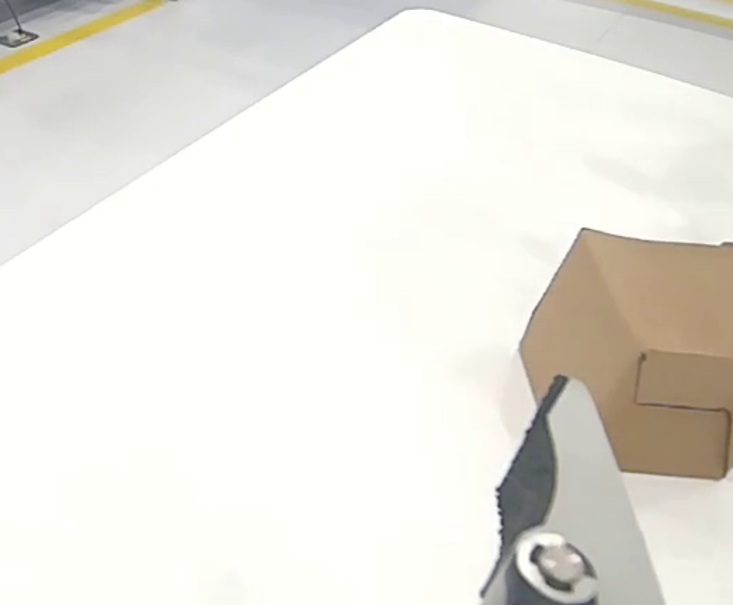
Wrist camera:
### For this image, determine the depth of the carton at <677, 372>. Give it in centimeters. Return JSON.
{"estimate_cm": 30.3}

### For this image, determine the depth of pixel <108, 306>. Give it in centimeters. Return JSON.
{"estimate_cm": 36.1}

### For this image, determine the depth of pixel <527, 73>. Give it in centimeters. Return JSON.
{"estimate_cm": 70.1}

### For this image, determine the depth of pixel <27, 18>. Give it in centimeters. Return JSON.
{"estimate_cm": 224.0}

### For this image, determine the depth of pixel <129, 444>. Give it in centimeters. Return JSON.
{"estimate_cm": 29.5}

